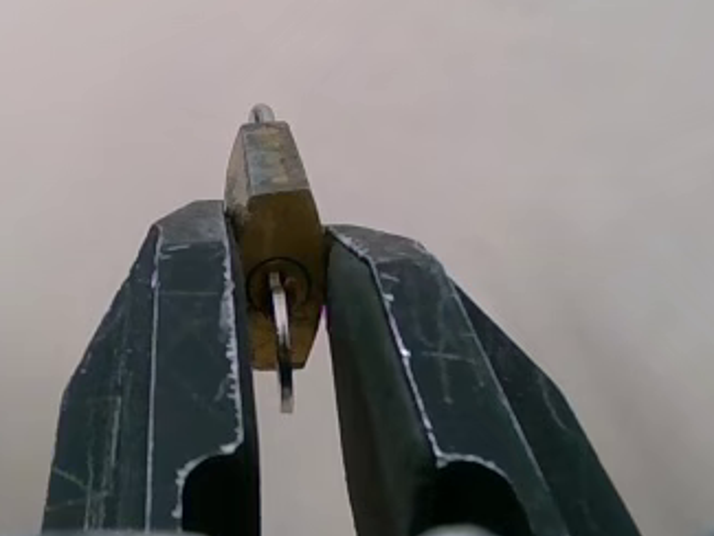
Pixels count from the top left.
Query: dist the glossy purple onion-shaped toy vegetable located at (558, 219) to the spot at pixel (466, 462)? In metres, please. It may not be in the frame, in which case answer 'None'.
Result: None
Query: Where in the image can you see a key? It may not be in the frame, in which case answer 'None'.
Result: (277, 337)
